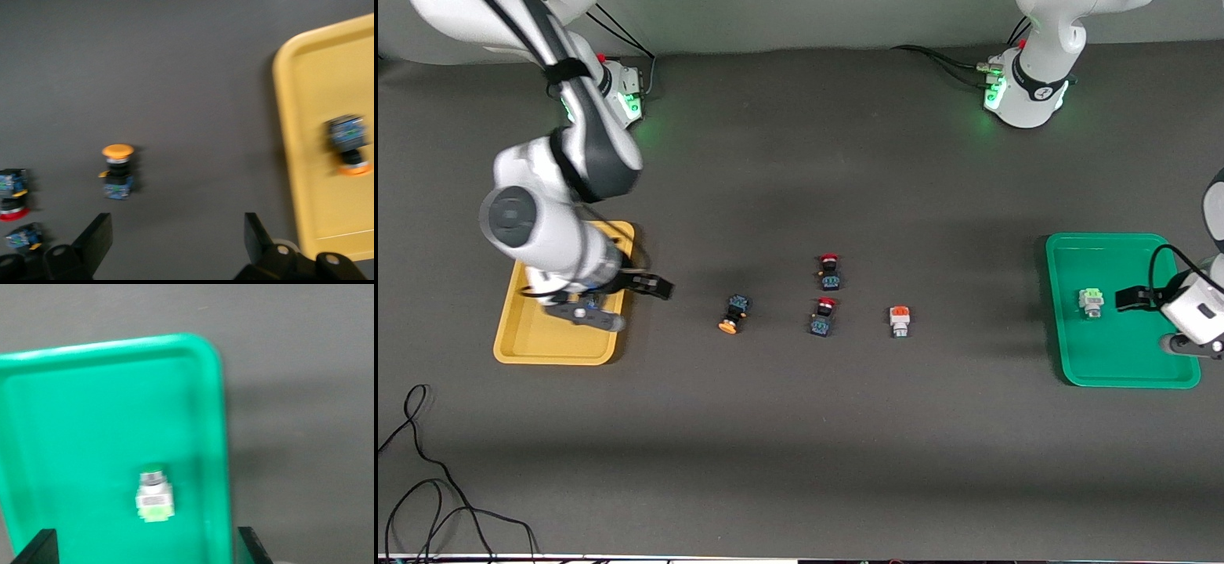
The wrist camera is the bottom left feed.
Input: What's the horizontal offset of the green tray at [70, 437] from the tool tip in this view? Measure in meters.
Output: 0.103 left
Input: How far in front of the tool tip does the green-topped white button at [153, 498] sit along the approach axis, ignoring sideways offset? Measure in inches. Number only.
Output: 7.0
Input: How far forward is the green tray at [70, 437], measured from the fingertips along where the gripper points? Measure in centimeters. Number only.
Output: 19.7
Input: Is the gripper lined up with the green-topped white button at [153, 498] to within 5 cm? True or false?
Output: True
